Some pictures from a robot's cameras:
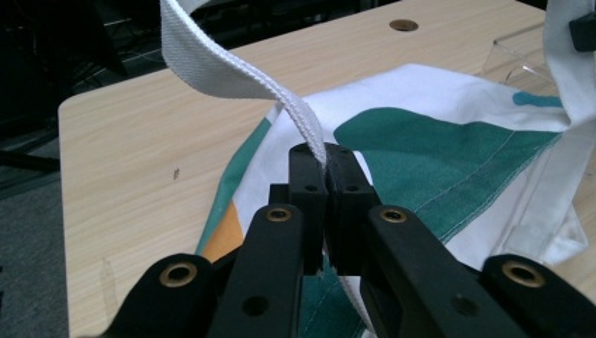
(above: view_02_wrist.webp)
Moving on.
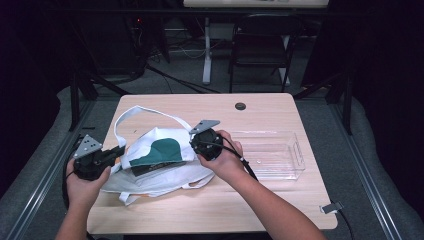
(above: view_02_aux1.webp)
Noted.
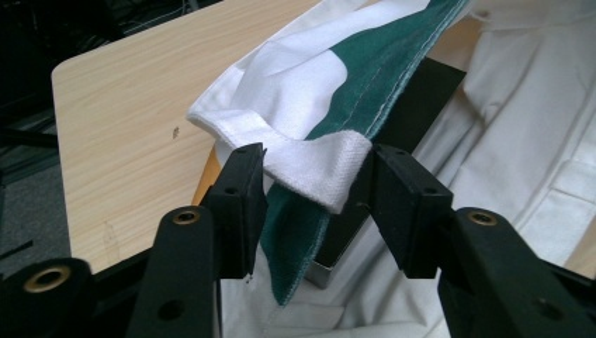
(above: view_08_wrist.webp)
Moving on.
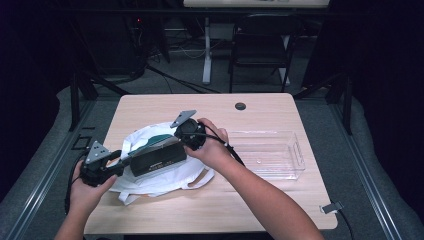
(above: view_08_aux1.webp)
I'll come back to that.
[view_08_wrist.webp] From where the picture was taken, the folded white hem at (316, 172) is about 4.1 inches away.
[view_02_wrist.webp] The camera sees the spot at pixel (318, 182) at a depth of 3.5 inches.
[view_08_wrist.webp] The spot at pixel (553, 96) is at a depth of 8.8 inches.
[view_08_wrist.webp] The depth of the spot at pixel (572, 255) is 7.9 inches.
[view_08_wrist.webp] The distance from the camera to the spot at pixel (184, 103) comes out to 12.9 inches.
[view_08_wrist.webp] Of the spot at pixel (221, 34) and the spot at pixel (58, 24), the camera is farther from the spot at pixel (58, 24).
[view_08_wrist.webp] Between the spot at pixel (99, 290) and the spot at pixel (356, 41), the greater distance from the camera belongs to the spot at pixel (356, 41).
